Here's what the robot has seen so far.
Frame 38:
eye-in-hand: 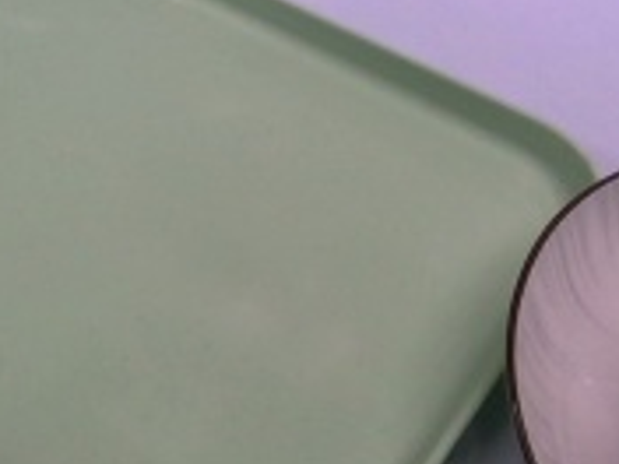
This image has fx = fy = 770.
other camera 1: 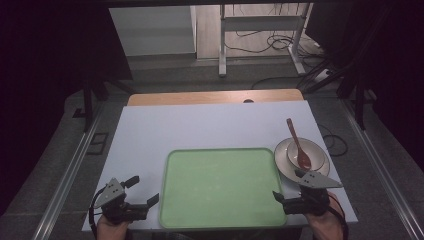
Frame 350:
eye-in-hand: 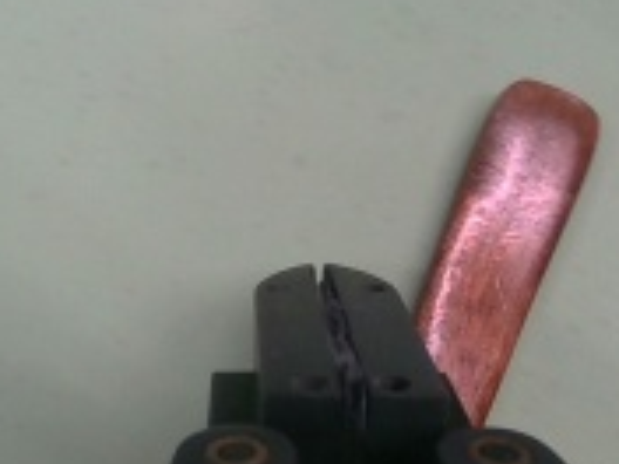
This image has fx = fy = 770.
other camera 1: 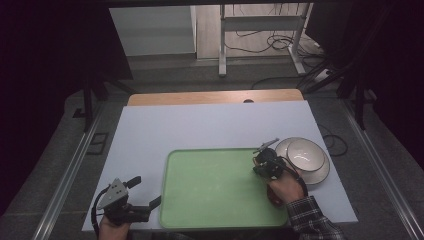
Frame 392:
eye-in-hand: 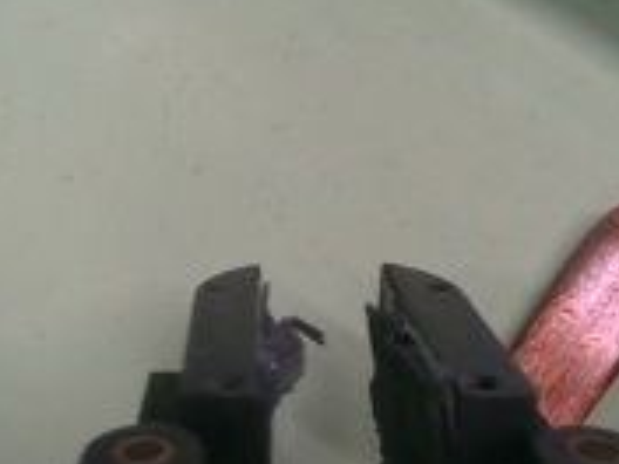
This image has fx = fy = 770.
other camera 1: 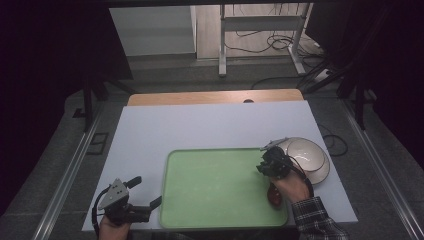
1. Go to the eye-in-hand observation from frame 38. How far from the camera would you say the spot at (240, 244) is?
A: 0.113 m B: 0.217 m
B
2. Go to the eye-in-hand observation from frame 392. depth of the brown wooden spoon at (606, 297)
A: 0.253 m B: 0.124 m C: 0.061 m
B
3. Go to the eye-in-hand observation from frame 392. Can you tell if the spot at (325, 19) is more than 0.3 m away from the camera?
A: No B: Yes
A
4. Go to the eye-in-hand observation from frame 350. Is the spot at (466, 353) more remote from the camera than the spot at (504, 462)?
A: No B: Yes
B
